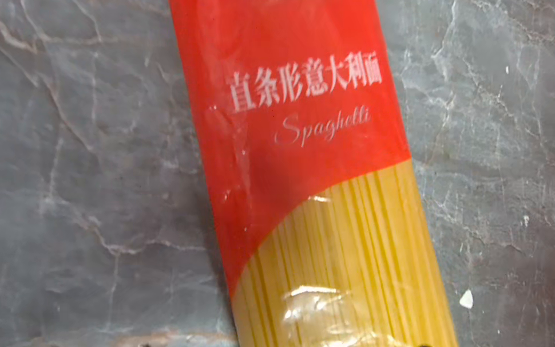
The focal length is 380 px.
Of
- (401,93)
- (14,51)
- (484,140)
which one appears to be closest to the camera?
(14,51)

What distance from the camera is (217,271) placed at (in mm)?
147

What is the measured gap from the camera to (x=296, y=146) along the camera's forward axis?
0.130m

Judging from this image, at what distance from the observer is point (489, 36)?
0.689ft

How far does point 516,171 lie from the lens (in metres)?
0.214

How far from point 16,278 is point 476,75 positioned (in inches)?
8.69

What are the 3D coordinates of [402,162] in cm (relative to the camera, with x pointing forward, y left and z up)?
(14.6, -4.8, 0.4)

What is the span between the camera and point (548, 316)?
0.719 ft

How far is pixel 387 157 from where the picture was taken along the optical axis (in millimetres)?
142

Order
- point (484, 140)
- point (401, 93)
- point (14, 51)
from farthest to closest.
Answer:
point (484, 140) → point (401, 93) → point (14, 51)

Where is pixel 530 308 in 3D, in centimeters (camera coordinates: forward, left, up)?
(21.3, -13.9, -6.9)

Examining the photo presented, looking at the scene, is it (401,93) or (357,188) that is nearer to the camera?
(357,188)

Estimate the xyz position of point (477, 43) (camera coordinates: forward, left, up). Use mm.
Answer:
(206, -110, 67)

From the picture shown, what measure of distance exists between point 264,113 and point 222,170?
2.3 cm

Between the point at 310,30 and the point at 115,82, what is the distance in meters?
0.071

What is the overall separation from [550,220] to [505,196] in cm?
4.0

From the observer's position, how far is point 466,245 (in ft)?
0.646

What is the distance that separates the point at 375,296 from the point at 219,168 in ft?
0.224

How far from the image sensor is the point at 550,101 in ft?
0.748

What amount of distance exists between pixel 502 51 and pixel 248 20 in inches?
6.44

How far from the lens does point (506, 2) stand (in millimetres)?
217

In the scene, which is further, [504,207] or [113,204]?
[504,207]
